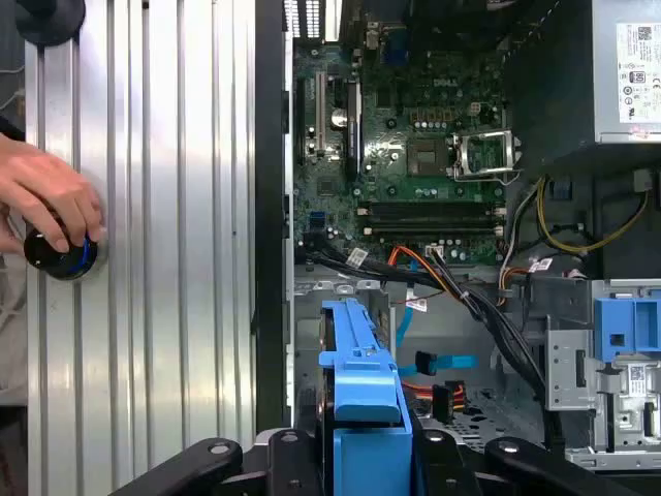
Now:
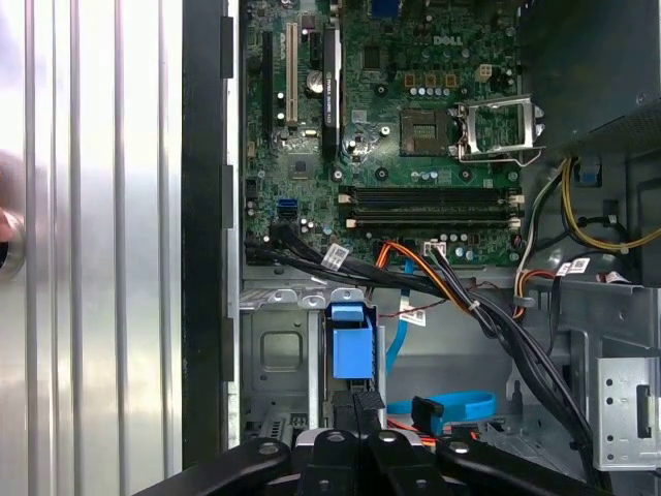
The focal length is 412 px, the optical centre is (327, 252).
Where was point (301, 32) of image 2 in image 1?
[327, 78]
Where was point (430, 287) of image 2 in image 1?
[430, 281]
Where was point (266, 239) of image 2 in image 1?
[301, 243]
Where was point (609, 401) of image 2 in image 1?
[556, 361]
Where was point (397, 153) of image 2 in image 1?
[404, 174]
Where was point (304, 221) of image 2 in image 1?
[330, 229]
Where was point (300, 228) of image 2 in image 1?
[327, 235]
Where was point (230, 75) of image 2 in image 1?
[287, 132]
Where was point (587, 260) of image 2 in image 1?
[550, 260]
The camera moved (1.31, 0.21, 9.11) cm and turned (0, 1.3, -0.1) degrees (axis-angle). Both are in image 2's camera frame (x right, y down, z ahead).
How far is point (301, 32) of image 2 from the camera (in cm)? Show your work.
In image 1: (327, 78)
Lens distortion: small
Corrected for the turn = (327, 78) rotated by (0, -1.3, 0.1) degrees = (318, 78)
Shift in y = 78 - 32 = 46 px
Pixels from centre = 78 - 252 = -174 px
Depth = (focal length * move down - pixels from centre * move ahead) / shift = (412 * 0.21 - (-174) * 9.11) / 46 = (86.52 - (-1585.14)) / 46 = 1671.66 / 46 = 36.3 cm
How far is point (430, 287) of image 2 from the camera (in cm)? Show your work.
In image 1: (430, 281)
Lens distortion: small
Corrected for the turn = (430, 281) rotated by (0, -1.3, 0.1) degrees = (420, 281)
Shift in x = 420 - 430 = -10 px
Pixels from centre = 420 - 327 = 93 px
Depth = (focal length * move right - pixels from centre * move ahead) / shift = (412 * 1.31 - 93 * 9.11) / (-10) = (539.72 - 847.23) / (-10) = -307.51 / (-10) = 30.8 cm
